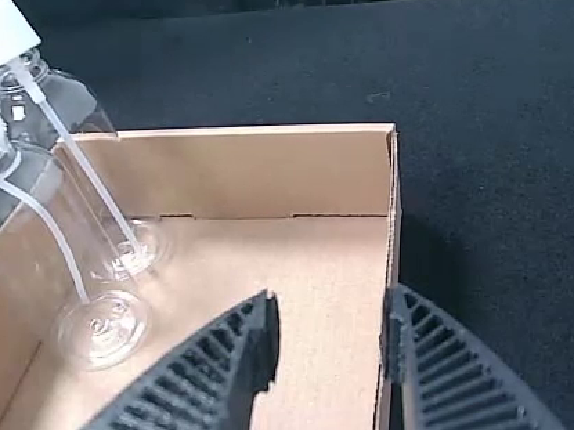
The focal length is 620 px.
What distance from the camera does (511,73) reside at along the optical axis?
1.284 feet

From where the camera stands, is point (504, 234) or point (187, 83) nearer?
point (504, 234)

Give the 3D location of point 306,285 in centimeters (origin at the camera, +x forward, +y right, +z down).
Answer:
(31.2, 1.0, 3.5)

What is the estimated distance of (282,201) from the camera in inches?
13.17

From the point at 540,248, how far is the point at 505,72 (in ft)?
0.483

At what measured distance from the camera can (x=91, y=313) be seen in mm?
300

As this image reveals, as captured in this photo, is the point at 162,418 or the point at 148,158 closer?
the point at 162,418

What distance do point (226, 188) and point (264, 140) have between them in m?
0.044

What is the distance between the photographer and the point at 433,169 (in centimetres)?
34.9

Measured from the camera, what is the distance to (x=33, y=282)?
0.265m

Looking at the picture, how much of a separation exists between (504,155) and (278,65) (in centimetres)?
18.4

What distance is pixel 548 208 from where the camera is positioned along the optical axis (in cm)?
31.2

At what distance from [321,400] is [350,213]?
0.103 metres

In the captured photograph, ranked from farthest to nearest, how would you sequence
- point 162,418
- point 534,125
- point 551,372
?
point 534,125, point 551,372, point 162,418

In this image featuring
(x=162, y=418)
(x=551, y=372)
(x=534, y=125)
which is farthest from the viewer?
(x=534, y=125)

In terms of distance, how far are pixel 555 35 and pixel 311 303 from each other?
10.21 inches

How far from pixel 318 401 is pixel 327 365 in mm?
17

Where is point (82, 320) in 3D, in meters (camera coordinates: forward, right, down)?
(0.298, -0.093, 0.048)

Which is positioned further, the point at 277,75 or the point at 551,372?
the point at 277,75

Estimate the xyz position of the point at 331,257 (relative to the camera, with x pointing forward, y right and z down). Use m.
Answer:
(0.321, 0.023, 0.022)

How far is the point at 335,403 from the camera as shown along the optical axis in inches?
10.62

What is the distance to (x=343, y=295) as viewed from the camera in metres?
0.304

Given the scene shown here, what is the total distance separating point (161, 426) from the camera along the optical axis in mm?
96
